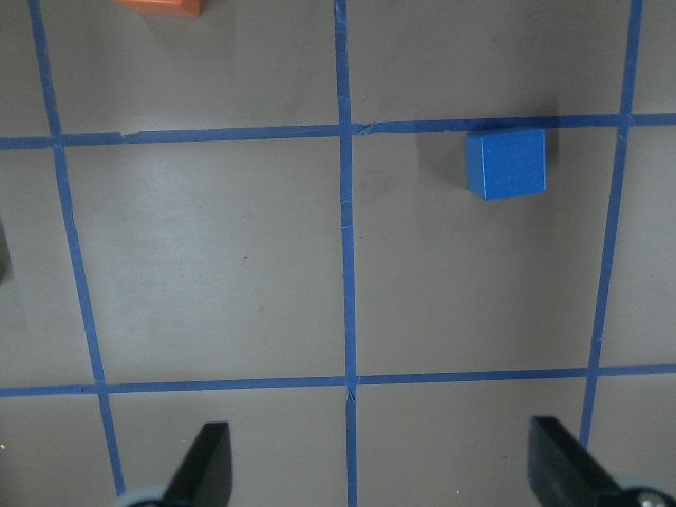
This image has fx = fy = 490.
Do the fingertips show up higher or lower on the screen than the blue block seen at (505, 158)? lower
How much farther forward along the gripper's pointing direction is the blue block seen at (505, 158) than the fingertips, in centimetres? 22.5 cm
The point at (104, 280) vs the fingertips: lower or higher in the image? higher
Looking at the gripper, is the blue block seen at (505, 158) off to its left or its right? right
